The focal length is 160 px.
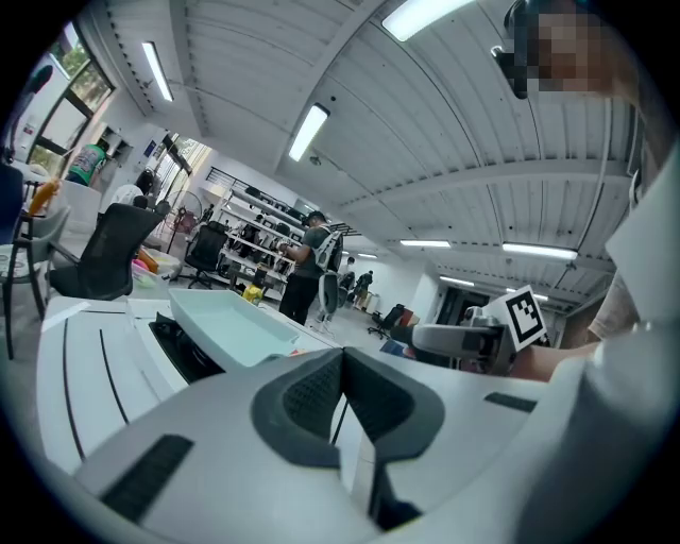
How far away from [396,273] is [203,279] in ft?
16.098

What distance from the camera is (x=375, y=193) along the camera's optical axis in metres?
2.999

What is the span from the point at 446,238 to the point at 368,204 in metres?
2.048

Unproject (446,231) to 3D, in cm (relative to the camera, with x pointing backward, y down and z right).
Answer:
(-311.5, -87.2, 231.7)

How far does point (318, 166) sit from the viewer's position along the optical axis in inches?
109.15

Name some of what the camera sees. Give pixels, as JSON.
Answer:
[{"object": "dark strip", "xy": [148, 478]}]

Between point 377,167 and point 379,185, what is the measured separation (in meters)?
0.450

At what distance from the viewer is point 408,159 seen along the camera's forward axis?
6.150 feet

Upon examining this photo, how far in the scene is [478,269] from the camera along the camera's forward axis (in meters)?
3.884

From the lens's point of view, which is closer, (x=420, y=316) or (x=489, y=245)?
(x=489, y=245)

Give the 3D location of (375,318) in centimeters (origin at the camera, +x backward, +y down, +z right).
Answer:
(-458.2, 140.9, 101.1)

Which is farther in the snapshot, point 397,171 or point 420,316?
point 420,316

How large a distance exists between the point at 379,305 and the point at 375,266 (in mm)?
1366

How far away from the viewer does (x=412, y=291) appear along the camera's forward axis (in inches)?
176.96

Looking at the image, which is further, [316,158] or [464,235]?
[464,235]

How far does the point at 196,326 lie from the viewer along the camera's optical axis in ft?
0.532

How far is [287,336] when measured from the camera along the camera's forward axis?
30.2 centimetres

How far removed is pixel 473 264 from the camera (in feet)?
12.424
